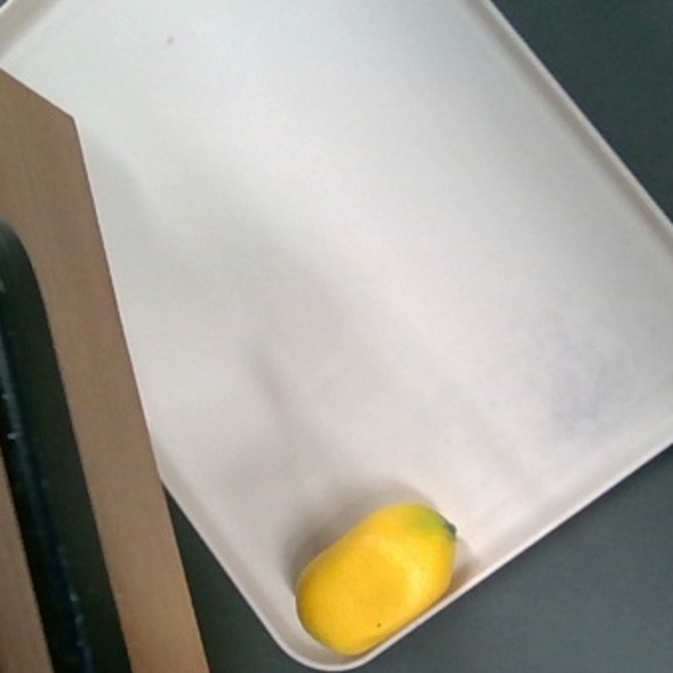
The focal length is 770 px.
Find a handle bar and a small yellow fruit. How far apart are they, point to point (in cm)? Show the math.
Handle bar: pixel (42, 486), depth ≈ 11.5 cm
Small yellow fruit: pixel (374, 580), depth ≈ 33.5 cm
Offset in the image plane ≈ 7.3 cm
Depth offset = 33.5 - 11.5 = 22.0 cm
Distance = sqrt(offset in the image plane^2 + depth offset^2) = sqrt(7.3^2 + 22.0^2) = 23.2 cm
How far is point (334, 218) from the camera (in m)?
0.38
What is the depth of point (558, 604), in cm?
36.7
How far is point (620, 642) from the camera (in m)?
0.36
